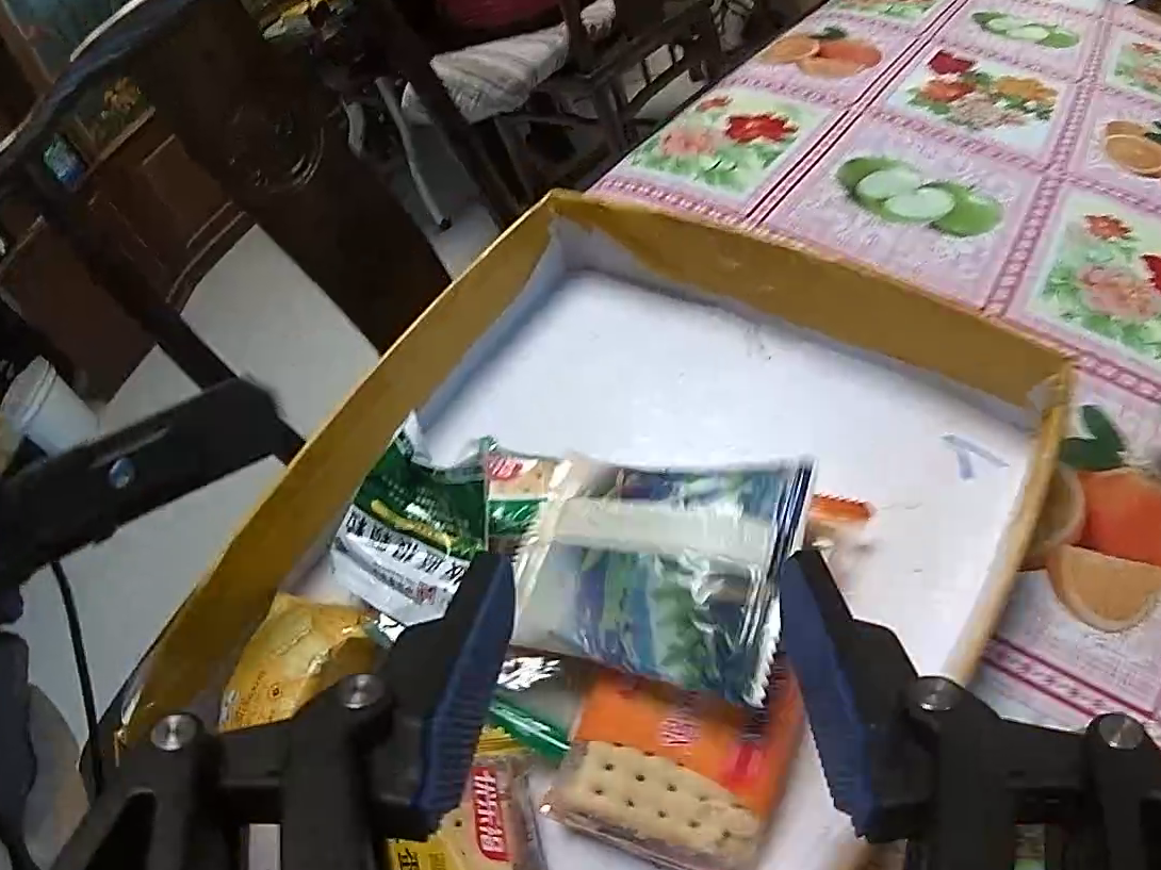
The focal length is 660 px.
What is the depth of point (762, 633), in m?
0.16
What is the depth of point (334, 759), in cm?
6.3
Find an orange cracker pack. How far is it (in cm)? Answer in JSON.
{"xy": [670, 775], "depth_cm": 15.4}
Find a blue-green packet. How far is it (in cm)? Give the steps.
Pixel: (647, 574)
Endpoints: (630, 672), (674, 469)
Apparent span = √((674 − 630)² + (672 − 469)²) = 208 px
True span ≈ 5.9 cm
Depth = focal length × true span ÷ apparent span = 660 × 5.9 ÷ 208 = 18.7 cm
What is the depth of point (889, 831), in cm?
6.2
